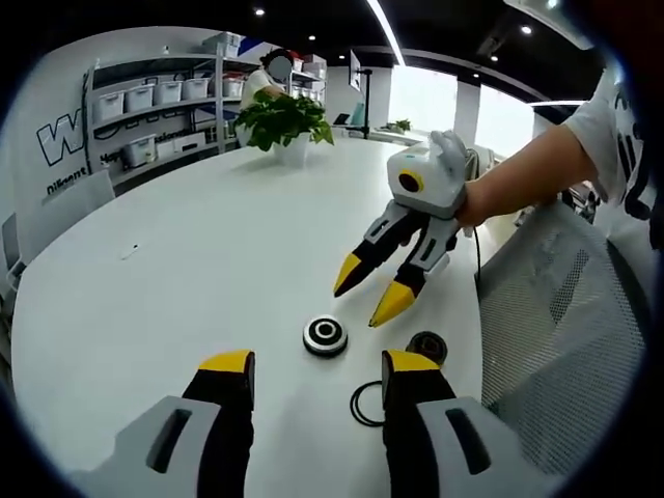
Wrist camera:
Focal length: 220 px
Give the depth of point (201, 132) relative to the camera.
Close to 79.6 in.
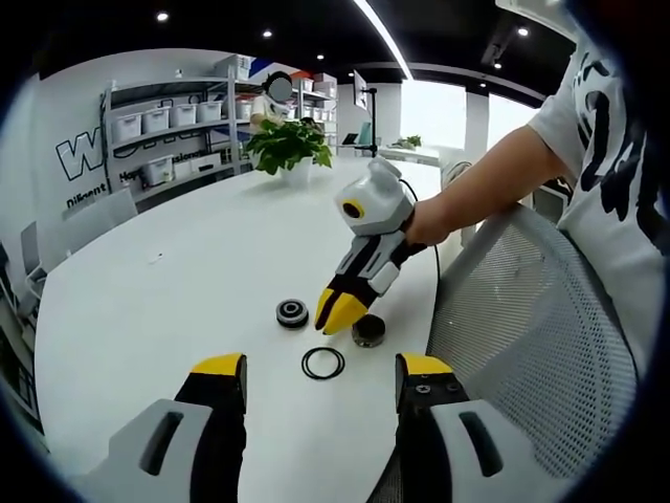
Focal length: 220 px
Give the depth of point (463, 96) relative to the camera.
Close to 141.1 in.
